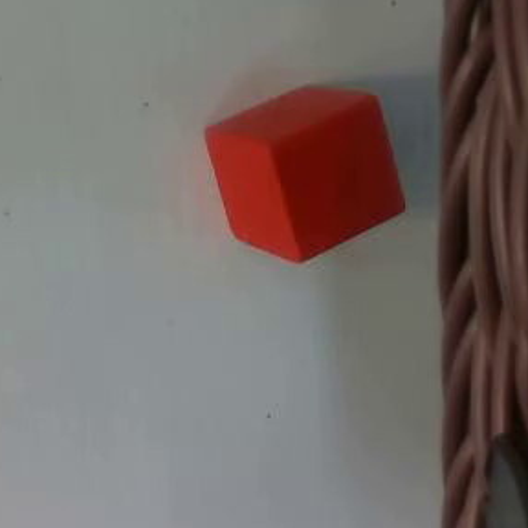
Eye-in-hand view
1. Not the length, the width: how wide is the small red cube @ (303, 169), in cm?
3.9 centimetres.
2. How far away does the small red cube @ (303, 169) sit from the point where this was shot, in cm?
23.6 centimetres.
